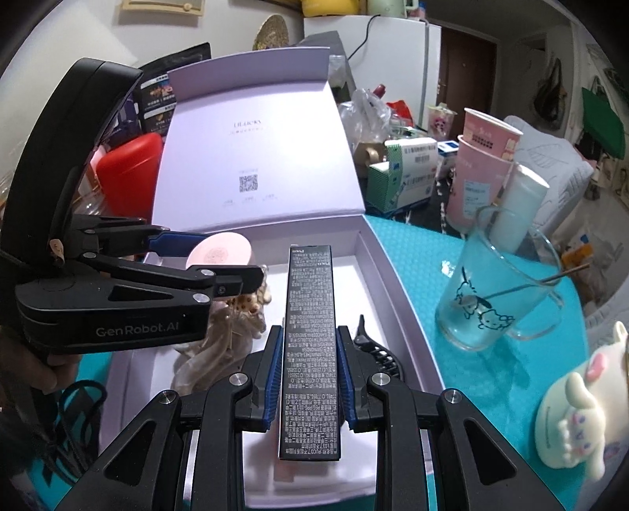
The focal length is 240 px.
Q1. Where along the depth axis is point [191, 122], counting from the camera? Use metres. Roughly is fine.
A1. 0.24 metres

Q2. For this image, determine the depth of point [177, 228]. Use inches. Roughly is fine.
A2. 9 inches

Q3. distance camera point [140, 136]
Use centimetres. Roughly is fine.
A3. 23 centimetres

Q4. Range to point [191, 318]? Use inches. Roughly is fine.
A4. 3 inches

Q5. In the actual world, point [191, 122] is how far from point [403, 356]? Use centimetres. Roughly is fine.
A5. 35 centimetres

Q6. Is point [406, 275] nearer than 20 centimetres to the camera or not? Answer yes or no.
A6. No

